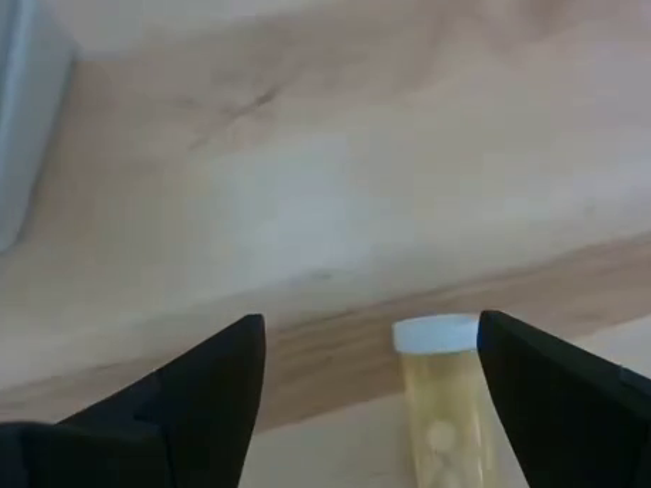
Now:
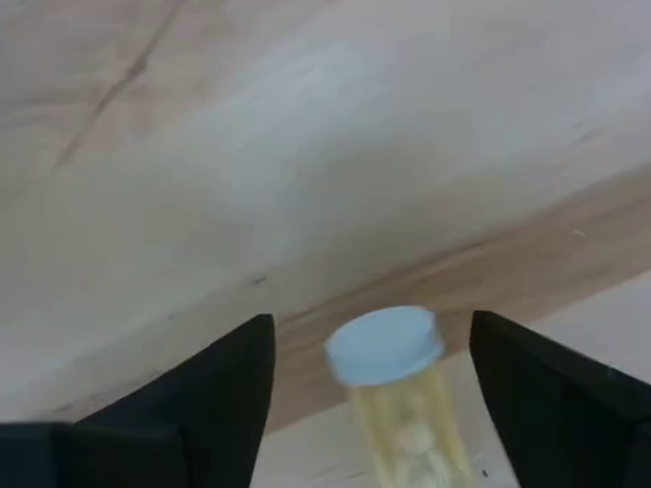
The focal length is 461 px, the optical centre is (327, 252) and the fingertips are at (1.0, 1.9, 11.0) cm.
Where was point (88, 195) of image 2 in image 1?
[200, 181]
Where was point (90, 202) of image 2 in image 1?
[199, 187]
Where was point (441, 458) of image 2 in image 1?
[468, 455]
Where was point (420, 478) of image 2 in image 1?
[444, 476]
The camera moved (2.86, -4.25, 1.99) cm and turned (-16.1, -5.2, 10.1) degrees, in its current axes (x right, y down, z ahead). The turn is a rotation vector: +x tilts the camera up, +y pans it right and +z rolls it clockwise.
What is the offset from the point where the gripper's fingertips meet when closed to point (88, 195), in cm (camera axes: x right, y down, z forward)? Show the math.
Match in image 1: (200, 181)
Lens distortion: small
With the camera's turn undone = (200, 181) rotated by (16.1, 5.2, -10.1) degrees = (213, 65)
Parallax in y = 65 − 195 = -130 px
Pixels from centre = 65 − 252 = -187 px
Depth = (focal length × move down − pixels from centre × move ahead) / parallax = (461 × (-4.25) − (-187) × 1.99) / (-130) = (-1959.25 − (-372.13)) / (-130) = -1587.12 / (-130) = 12.2 cm
Right of the camera = (x − centre x) × depth / focal length = (88 − 327) × 12.2 / 461 = -6.3 cm
Down from the camera = (y − centre y) × depth / focal length = (195 − 252) × 12.2 / 461 = -1.5 cm
Offset = (right, down, depth) − fingertips = (-6.3, -1.5, 12.2) − (1.0, 1.9, 11.0) = (-7.3, -3.4, 1.2) cm
If I closed now, would that point be between the fingertips? no
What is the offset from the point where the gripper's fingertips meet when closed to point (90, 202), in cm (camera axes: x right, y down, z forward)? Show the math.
Match in image 1: (199, 187)
Lens distortion: small
With the camera's turn undone = (199, 187) rotated by (16.1, 5.2, -10.1) degrees = (214, 71)
Parallax in y = 71 − 202 = -131 px
Pixels from centre = 71 − 252 = -181 px
Depth = (focal length × move down − pixels from centre × move ahead) / parallax = (461 × (-4.25) − (-181) × 1.99) / (-131) = (-1959.25 − (-360.19)) / (-131) = -1599.06 / (-131) = 12.2 cm
Right of the camera = (x − centre x) × depth / focal length = (90 − 327) × 12.2 / 461 = -6.3 cm
Down from the camera = (y − centre y) × depth / focal length = (202 − 252) × 12.2 / 461 = -1.3 cm
Offset = (right, down, depth) − fingertips = (-6.3, -1.3, 12.2) − (1.0, 1.9, 11.0) = (-7.3, -3.2, 1.2) cm
If I closed now, would that point be between the fingertips? no
